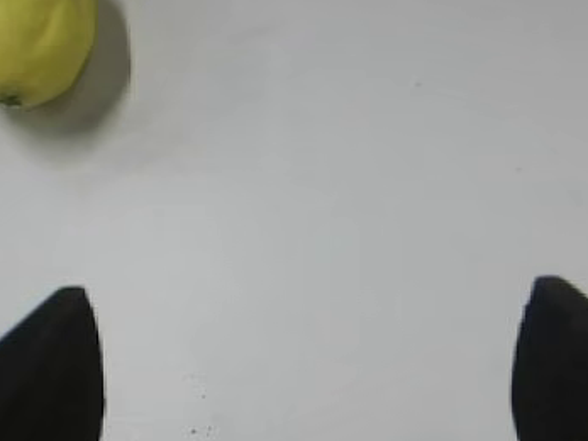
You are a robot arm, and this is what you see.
distance from camera to the spot at (329, 407): 322 mm
straight-line distance the spot at (300, 299) to the spot at (127, 160): 103 mm
the spot at (127, 160) camera distance: 374 mm
the spot at (448, 148) distance from the spot at (287, 75): 81 mm
